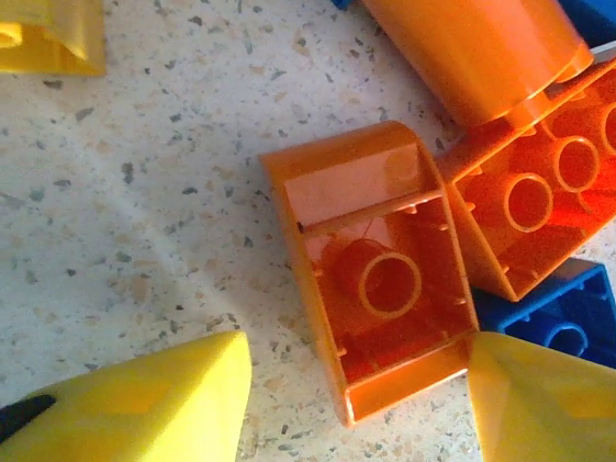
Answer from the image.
To find the orange cylinder at 472,18 in a copy of this photo flipped top-to-bottom, should you look on the left or right?
Right

If a reach ended at the upturned orange lego at 379,266 instead of the orange cylinder at 472,18, which way must the arm go to fix it, left or right?
Right

If you crop this photo a little at a time from the bottom edge, which of the upturned orange lego at 379,266 or the orange cylinder at 472,18 gets cut off first?
The upturned orange lego

